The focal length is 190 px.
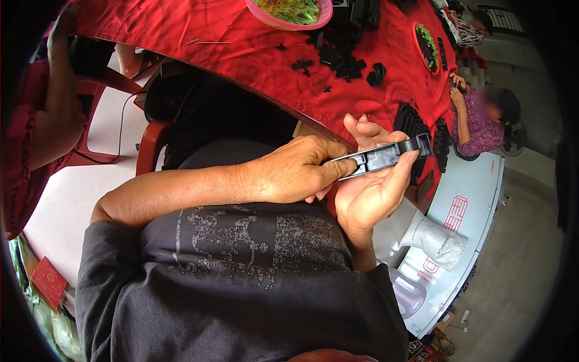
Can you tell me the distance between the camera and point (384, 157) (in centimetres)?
19.2

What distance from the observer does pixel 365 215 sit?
0.185 m

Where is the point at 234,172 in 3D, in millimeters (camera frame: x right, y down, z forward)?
(-51, -13, 176)

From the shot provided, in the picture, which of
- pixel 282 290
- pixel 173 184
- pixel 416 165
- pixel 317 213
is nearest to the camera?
pixel 282 290

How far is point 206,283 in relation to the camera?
0.117m

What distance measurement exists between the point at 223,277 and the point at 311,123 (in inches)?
11.62

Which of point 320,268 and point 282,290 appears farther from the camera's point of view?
point 320,268

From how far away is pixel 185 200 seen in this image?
173 mm

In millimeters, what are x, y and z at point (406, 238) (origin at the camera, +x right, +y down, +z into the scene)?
(1209, 531, 1524)

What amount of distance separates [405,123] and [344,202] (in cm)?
35.9

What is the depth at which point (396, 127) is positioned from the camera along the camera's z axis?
1.358 feet

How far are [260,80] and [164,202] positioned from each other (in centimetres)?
23.5

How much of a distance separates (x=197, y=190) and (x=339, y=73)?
0.340 m

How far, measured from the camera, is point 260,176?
6.85 inches

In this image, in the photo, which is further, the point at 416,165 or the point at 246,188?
the point at 416,165

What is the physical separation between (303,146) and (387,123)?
34.8cm

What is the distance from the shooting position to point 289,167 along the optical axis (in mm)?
173

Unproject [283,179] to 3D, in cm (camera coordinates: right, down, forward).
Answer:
(-0.2, -0.5, 17.2)

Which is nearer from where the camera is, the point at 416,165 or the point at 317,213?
the point at 317,213

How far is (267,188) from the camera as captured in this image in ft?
0.568

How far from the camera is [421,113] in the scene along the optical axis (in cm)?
45.8

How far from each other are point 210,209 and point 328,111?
278 millimetres

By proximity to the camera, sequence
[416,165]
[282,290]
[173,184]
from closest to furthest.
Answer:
[282,290], [173,184], [416,165]
